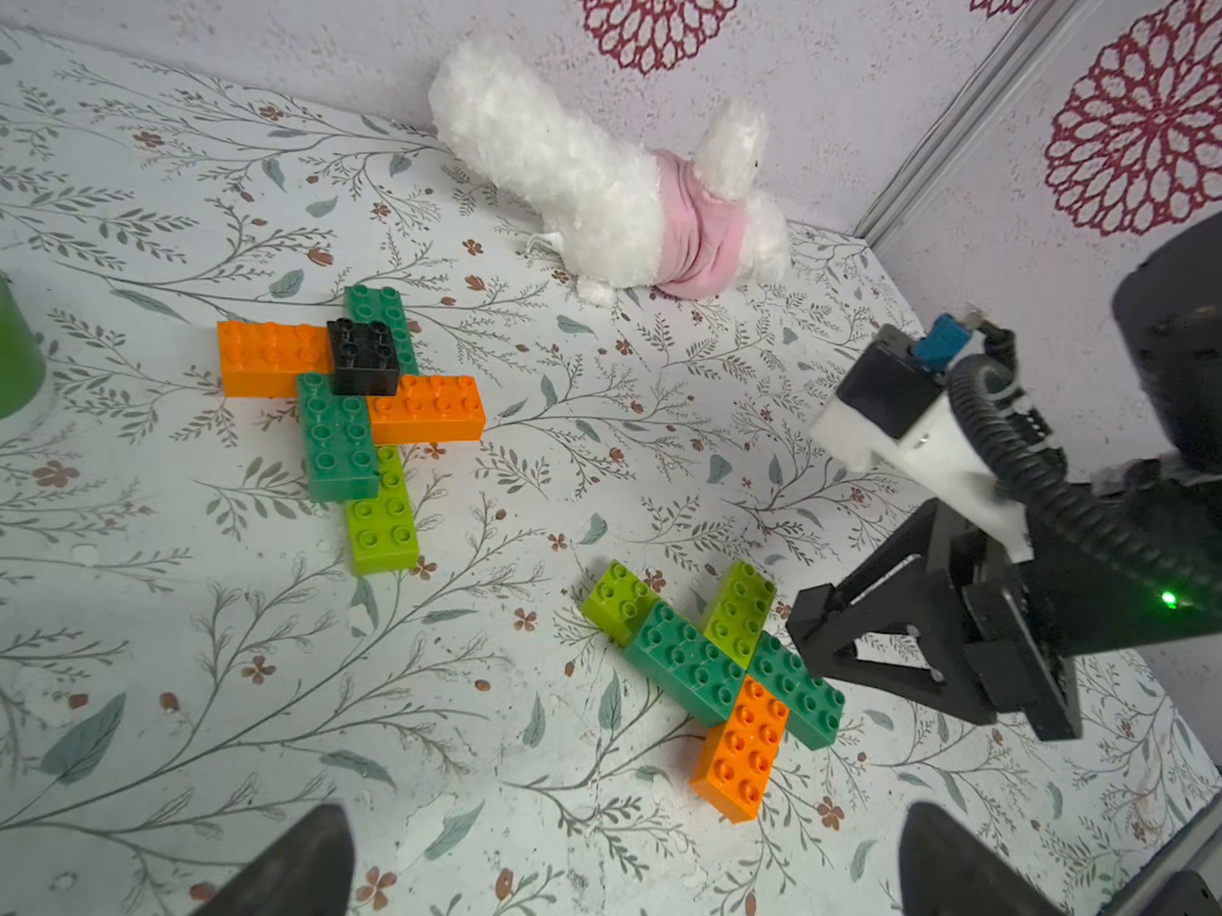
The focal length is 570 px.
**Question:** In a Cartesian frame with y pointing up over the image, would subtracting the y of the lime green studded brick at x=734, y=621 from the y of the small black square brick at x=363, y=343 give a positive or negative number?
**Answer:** positive

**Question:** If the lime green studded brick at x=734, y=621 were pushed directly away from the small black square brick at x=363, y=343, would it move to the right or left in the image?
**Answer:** right

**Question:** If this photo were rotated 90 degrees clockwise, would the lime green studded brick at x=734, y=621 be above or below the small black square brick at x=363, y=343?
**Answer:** below

